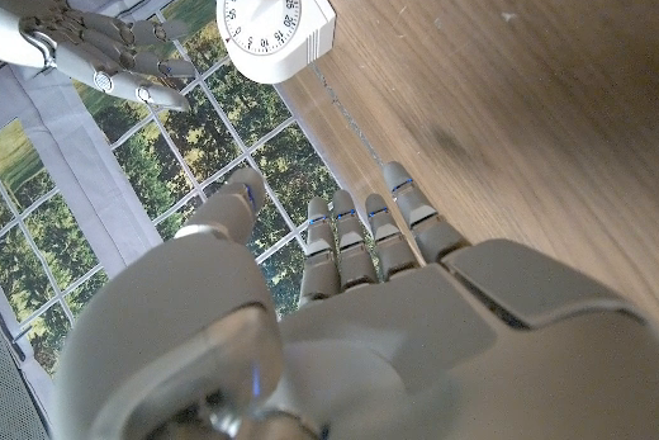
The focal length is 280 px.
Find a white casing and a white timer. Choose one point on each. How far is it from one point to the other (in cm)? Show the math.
White casing: at (273, 67), depth ≈ 24.8 cm
White timer: at (275, 15), depth ≈ 23.4 cm
Gap in the image plane ≈ 3.3 cm
Depth gap = 24.8 - 23.4 = 1.4 cm
Straight-line distance = √(gap in the image plane² + depth gap²) = √(3.3² + 1.4²) = 3.6 cm
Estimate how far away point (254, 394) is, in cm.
5.1
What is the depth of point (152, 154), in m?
0.654
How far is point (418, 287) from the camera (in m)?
0.068
